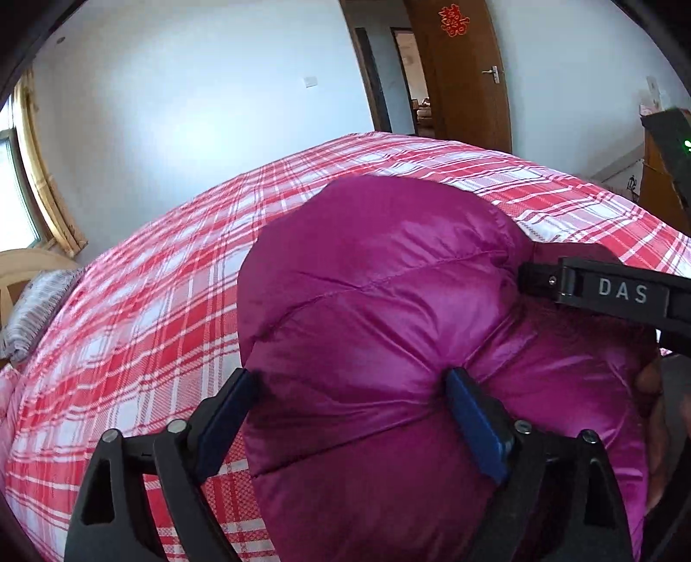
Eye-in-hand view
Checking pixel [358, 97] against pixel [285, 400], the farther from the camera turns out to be pixel [358, 97].
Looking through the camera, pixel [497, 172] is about 382mm away.
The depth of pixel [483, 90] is 1440mm.
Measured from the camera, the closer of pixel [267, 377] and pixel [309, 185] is pixel [267, 377].
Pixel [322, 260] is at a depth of 123mm.
